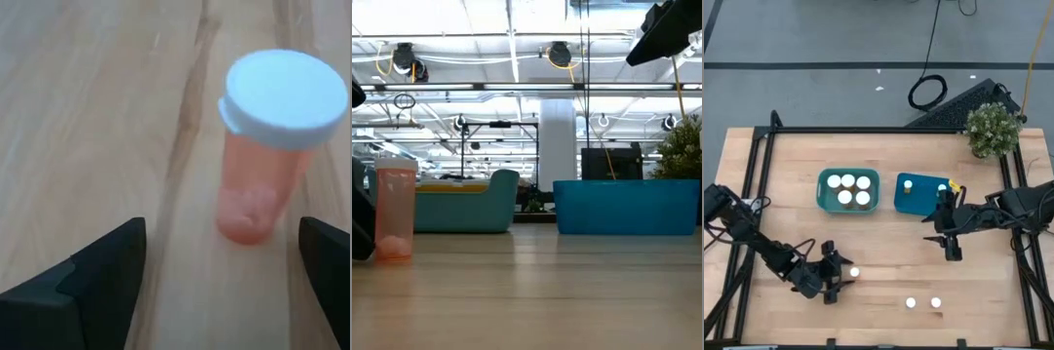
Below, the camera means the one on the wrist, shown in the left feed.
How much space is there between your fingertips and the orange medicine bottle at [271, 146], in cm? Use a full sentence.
From the fingertips, the distance to the orange medicine bottle at [271, 146] comes to 5.0 centimetres.
